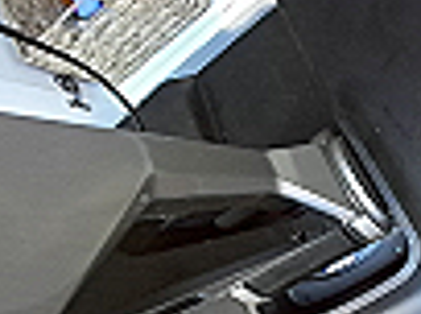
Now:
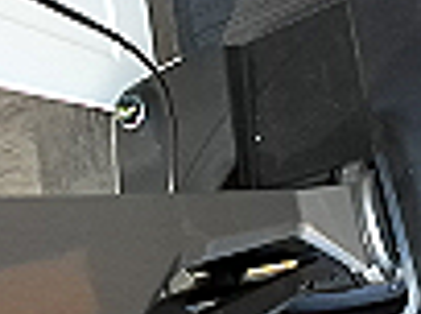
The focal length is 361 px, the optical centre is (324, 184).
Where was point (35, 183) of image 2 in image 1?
hidden
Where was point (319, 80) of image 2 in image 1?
[273, 81]
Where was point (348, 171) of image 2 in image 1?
[317, 138]
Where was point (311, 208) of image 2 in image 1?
[286, 167]
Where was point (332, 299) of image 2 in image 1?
[340, 279]
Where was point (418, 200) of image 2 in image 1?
[392, 153]
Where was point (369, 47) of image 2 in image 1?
[308, 35]
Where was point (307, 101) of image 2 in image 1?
[266, 103]
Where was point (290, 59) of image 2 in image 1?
[242, 72]
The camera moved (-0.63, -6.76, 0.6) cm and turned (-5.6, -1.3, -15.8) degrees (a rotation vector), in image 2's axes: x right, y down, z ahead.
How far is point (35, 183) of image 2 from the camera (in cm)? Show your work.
Match in image 1: hidden, so can't triangulate
Depth by eye ≈ 106.3 cm
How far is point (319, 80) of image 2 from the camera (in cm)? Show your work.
Match in image 1: (273, 81)
Lens distortion: small
Corrected for the turn = (273, 81) rotated by (5.6, 1.3, 15.8) degrees = (315, 33)
Disparity in y = 33 - 80 = -47 px
Pixels from centre = 33 - 184 = -151 px
Depth = (focal length × move down - pixels from centre × move ahead) / disparity = (361 × (-6.76) - (-151) × 0.6) / (-47) = (-2440.36 - (-90.6)) / (-47) = -2349.76 / (-47) = 50.0 cm
